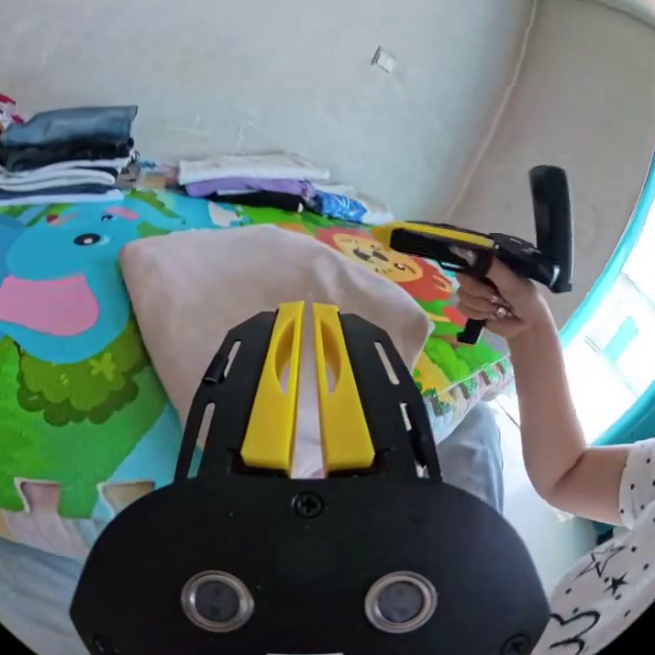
ok so the spot at [192, 364] and the spot at [392, 183], which one is further away from the camera in this shot
The spot at [392, 183] lies farther out.
How much extra depth does the spot at [338, 323] have over the spot at [364, 411]?
Estimated 32 mm.
Which is nearer to us in this shot, the spot at [182, 281] or the spot at [175, 125]?
The spot at [182, 281] sits closer.
How far back from the lens is the spot at [242, 405]?
Roughly 74 mm.
Estimate the true distance between the spot at [338, 323] and the spot at [182, 281].
246 mm or so.
